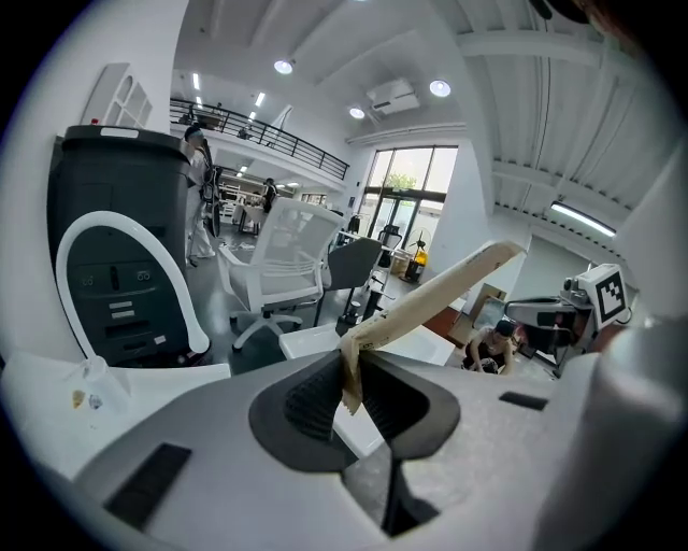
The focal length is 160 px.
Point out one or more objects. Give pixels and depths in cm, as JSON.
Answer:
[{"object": "packet", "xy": [430, 301], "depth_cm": 10.1}]

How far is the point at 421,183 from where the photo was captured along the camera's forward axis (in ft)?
14.349

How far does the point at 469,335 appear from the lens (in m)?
2.506

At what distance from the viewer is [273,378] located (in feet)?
0.203

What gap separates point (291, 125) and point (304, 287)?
20.232 feet

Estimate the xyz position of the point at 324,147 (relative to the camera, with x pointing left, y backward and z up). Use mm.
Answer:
(837, -5141, 4641)

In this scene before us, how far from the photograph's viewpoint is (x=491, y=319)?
9.002ft

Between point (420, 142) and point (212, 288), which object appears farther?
point (420, 142)

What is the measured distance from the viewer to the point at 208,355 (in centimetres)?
66.1

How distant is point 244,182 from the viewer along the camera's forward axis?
14.835 ft

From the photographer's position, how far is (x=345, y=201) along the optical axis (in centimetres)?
613.8

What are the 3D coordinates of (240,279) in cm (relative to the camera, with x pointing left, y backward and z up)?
(47.9, -65.5, -3.0)

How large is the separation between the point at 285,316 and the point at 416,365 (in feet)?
3.800

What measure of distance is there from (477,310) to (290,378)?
4570 millimetres

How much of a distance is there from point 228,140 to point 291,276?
5312mm

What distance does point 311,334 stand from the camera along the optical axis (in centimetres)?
52.2

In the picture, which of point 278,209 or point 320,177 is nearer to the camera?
point 278,209

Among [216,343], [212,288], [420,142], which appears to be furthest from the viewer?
[420,142]
